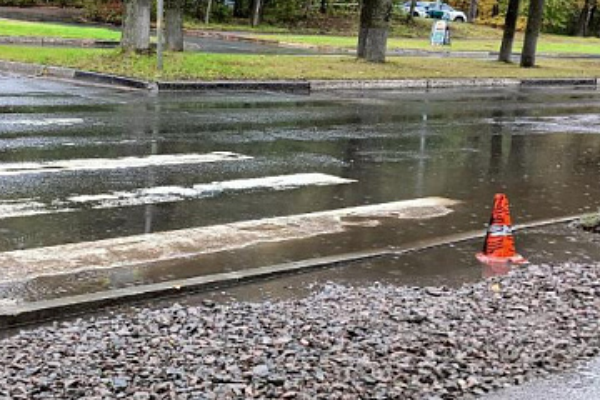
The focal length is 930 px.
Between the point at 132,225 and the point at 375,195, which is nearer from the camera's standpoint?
the point at 132,225

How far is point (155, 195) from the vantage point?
28.3ft

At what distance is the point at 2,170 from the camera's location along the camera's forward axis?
905 centimetres

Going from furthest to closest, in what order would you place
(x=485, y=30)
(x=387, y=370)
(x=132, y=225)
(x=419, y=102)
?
(x=485, y=30), (x=419, y=102), (x=132, y=225), (x=387, y=370)

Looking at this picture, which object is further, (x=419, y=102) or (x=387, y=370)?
(x=419, y=102)

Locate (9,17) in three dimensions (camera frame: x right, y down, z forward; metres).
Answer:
(-12.63, -7.95, 39.43)

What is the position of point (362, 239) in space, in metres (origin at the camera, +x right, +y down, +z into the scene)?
(0.52, 0.33, 7.84)

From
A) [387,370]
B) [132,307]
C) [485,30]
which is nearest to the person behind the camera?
[387,370]

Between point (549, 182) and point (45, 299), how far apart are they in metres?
7.32

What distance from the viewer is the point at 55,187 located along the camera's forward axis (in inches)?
337

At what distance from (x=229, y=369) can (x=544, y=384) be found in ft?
5.30

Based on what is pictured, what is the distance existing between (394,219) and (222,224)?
172 centimetres

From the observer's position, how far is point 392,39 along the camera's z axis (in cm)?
4723

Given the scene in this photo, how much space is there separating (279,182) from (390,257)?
280 centimetres

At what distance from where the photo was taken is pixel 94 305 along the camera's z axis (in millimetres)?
5437

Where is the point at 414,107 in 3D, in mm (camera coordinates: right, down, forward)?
(2186, -1786, 18322)

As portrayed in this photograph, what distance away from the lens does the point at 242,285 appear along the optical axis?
20.3ft

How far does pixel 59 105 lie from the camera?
14.2 m

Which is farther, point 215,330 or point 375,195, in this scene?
point 375,195

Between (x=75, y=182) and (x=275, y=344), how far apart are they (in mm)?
4619

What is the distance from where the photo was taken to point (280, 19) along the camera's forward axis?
177ft

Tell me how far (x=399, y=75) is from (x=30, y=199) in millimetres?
16336

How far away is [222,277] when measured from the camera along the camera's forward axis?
6.21 metres
